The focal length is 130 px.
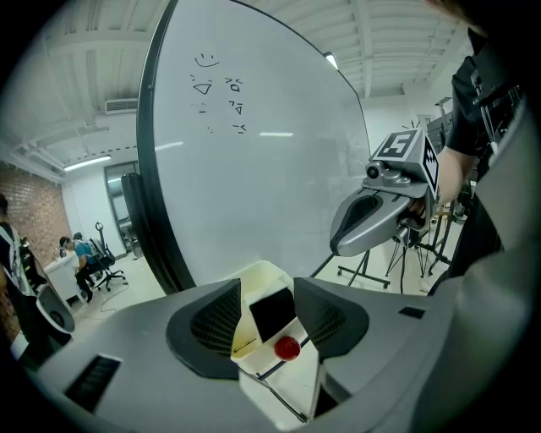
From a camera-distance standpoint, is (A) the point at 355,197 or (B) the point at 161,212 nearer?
(B) the point at 161,212

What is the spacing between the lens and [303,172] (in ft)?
0.879

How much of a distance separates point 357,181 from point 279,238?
0.528m

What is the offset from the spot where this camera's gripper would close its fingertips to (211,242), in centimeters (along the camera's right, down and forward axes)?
(-8.5, -1.4, 5.5)

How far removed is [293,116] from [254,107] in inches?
4.02

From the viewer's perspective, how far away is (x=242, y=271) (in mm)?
191

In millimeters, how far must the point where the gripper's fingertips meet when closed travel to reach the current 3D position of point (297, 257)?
191

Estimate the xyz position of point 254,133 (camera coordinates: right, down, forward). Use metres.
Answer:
(-0.021, -0.131, 0.187)

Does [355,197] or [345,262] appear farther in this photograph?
[345,262]

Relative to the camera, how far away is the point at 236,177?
0.178 meters

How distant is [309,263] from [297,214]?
5.94 inches

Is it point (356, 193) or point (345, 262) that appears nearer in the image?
point (356, 193)

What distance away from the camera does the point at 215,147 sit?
0.504 ft

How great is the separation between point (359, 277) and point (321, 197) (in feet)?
4.521

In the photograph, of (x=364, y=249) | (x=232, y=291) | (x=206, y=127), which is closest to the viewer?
(x=232, y=291)

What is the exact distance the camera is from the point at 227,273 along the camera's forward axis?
0.182m

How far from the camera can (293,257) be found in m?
0.275

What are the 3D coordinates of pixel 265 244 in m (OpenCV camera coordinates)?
(-0.005, 0.055, 0.222)

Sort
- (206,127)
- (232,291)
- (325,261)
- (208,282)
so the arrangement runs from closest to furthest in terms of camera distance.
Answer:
1. (232,291)
2. (206,127)
3. (208,282)
4. (325,261)

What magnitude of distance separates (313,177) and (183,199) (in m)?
0.270

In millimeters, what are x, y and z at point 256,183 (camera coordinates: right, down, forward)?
(-18, -48, 199)

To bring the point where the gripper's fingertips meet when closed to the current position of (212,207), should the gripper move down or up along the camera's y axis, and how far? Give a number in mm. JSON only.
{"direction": "up", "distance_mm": 62}

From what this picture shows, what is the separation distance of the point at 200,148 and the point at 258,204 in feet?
0.383

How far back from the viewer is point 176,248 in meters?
0.136

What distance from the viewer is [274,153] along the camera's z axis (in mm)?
214

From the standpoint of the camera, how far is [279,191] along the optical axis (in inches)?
9.05

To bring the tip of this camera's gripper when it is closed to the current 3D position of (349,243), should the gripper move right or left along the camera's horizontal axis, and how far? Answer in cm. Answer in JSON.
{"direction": "right", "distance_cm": 7.9}
